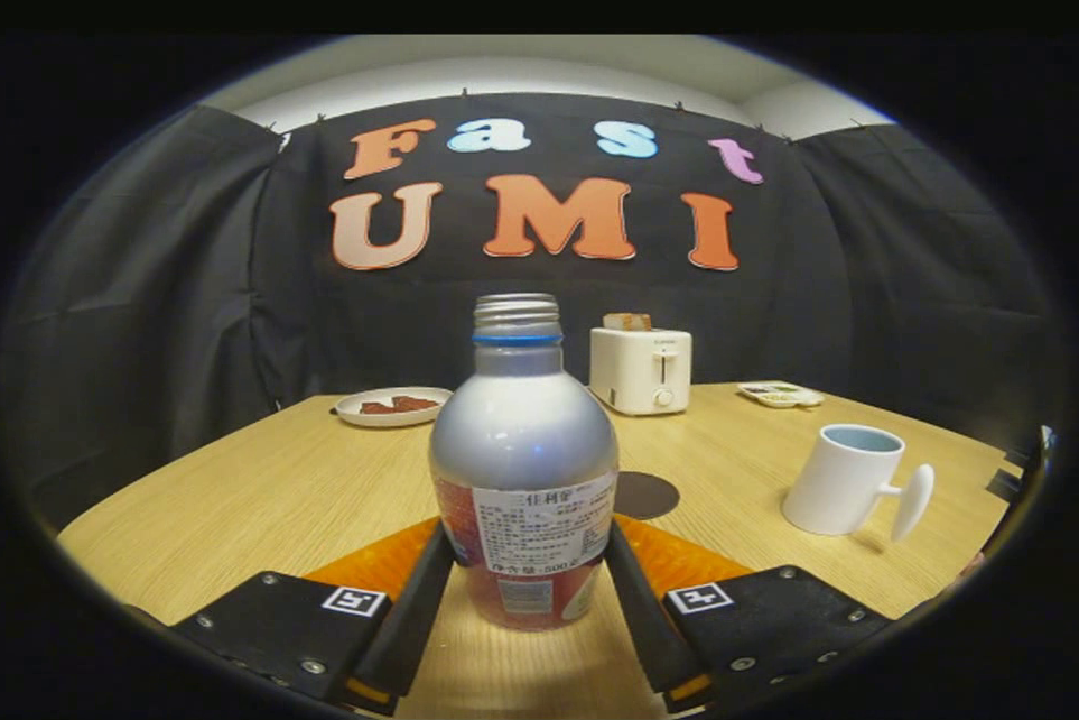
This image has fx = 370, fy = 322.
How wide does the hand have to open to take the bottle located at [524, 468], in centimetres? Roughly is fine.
6
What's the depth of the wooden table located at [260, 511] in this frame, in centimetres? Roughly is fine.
23
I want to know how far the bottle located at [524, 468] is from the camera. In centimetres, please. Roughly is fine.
9
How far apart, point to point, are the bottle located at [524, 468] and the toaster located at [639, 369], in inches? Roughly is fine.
16
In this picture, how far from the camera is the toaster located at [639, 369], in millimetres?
465
